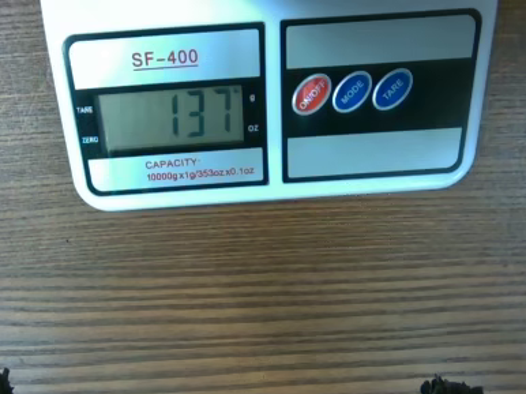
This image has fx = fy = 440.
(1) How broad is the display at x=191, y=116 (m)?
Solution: I'd estimate 0.019 m.
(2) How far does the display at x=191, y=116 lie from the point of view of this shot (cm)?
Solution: Its depth is about 15.7 cm.
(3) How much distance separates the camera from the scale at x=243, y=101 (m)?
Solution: That's 0.156 m.
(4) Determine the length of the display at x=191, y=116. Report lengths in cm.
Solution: 5.1 cm end to end.
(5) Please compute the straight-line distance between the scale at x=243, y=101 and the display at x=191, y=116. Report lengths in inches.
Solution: They're about 0.8 in apart.
